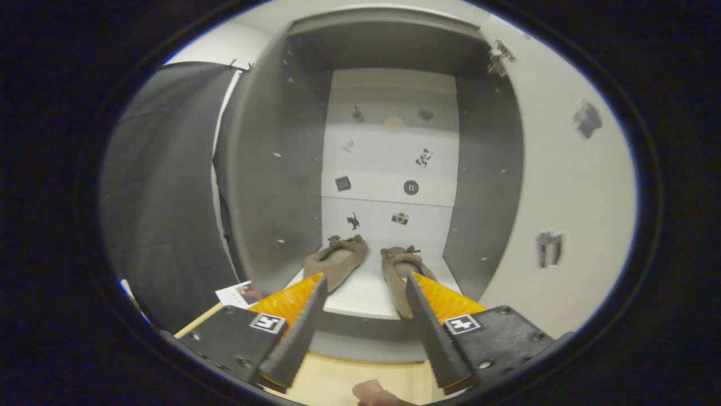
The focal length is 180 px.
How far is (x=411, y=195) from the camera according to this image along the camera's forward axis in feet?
1.372

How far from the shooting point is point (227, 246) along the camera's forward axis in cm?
74.1

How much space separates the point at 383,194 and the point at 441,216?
15.9 centimetres

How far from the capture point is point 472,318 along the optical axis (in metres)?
0.061

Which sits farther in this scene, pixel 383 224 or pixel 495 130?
pixel 383 224

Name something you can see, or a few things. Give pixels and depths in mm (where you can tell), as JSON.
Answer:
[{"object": "small card", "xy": [239, 295], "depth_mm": 427}, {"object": "white bottom shelf", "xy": [366, 293], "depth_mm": 293}, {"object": "shoe cabinet", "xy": [271, 169], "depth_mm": 241}, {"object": "cabinet door", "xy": [564, 198]}, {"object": "dark cloth wall", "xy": [163, 198]}, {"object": "light wooden desk", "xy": [338, 381]}]

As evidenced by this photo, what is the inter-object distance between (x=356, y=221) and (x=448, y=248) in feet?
0.796

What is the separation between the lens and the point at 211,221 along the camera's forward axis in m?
0.647

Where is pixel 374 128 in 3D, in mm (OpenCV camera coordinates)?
(21, -206, 394)

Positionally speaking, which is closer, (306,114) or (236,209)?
(236,209)

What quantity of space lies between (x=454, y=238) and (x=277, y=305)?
1.260ft

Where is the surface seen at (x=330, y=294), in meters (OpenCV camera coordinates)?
(-0.063, 0.182, 0.282)

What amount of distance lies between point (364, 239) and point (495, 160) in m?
0.361

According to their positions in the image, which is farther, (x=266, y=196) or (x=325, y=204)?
(x=325, y=204)

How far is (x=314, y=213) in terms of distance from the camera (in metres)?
0.408

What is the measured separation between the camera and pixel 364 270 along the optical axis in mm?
372

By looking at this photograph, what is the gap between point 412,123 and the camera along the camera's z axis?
37.9 cm

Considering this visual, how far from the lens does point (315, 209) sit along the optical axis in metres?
0.414
